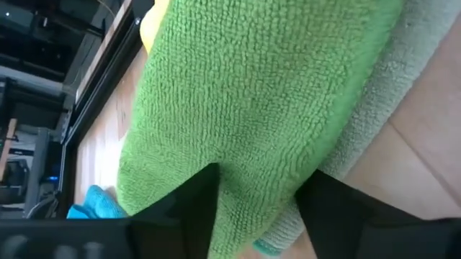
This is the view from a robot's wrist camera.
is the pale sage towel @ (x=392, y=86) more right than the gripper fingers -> Yes.
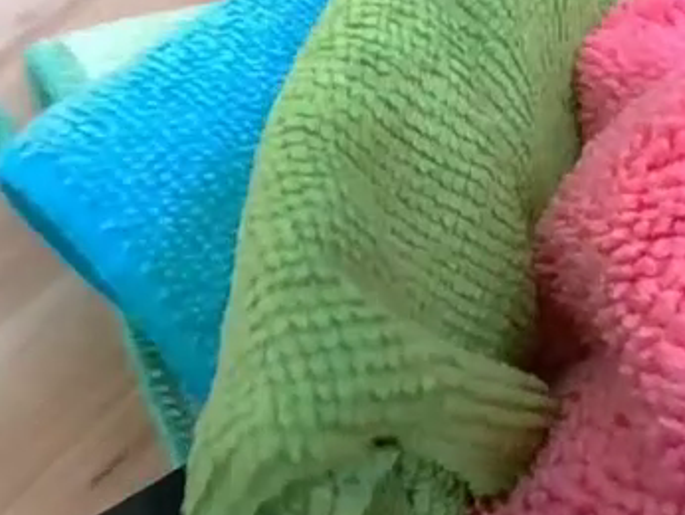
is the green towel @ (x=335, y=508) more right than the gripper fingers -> No.
